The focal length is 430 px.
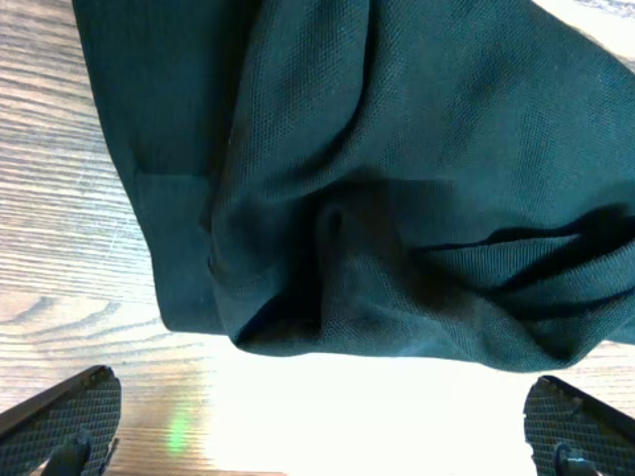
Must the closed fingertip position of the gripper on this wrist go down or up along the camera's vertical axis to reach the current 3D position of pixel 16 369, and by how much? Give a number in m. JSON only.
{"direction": "down", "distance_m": 0.040}

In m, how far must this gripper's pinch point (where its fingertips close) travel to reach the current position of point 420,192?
0.079

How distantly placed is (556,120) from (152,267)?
0.550ft

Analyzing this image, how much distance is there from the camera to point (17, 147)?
160 mm

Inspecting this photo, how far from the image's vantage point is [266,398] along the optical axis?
27.4 cm

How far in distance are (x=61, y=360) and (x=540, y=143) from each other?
10.11 inches

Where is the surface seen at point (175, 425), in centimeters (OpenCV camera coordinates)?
(-9.6, 12.6, 28.9)

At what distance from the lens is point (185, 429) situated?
29.2 centimetres

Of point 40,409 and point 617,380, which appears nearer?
point 40,409

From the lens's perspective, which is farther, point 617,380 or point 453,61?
point 617,380

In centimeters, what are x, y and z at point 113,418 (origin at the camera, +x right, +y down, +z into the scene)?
(-4.5, 4.0, 9.5)

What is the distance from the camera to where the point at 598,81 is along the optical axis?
13.1 centimetres

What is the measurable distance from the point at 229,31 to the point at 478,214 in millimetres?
104

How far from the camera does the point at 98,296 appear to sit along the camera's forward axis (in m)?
0.210

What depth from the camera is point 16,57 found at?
14.1cm

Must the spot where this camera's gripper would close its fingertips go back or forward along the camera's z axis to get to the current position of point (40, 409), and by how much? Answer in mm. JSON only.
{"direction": "back", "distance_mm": 24}

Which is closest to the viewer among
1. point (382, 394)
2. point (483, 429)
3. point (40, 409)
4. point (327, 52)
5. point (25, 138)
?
point (40, 409)

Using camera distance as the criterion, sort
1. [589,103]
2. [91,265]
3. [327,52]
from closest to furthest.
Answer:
[327,52], [589,103], [91,265]

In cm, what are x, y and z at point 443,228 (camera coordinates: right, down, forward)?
(4.6, -0.4, 15.4)

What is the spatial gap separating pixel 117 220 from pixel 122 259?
23 mm

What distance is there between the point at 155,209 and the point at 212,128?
0.043m

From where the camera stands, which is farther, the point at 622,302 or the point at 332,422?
the point at 332,422

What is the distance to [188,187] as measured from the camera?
0.166m

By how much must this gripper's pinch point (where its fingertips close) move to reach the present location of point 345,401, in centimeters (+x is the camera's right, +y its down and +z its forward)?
(1.8, 7.3, 18.5)

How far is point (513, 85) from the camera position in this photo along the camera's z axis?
5.02 inches

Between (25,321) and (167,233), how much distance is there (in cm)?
10.3

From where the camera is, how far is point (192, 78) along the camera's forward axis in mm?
144
